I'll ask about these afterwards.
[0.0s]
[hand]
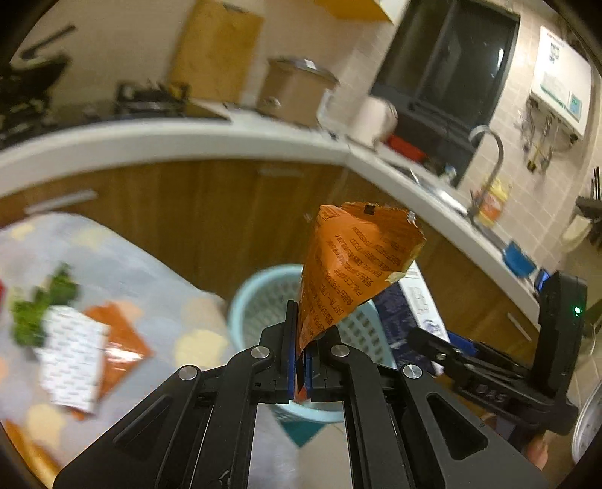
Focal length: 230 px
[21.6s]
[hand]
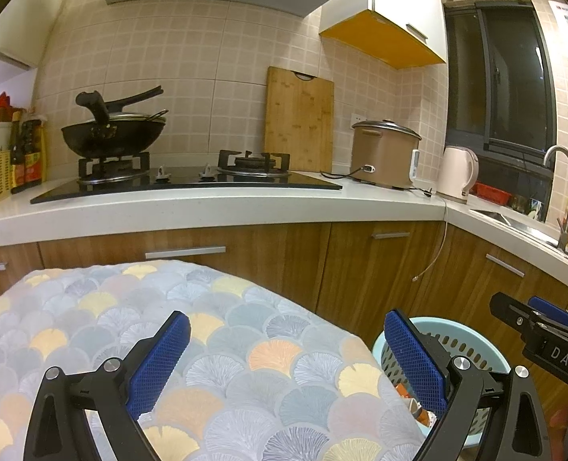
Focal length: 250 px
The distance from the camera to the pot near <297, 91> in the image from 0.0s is 633 mm.
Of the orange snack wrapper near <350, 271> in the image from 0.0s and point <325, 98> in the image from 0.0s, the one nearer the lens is the orange snack wrapper near <350, 271> in the image from 0.0s.
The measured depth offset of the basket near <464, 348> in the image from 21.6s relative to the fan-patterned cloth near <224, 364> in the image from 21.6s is 124 mm.
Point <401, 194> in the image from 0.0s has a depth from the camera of 597 mm.
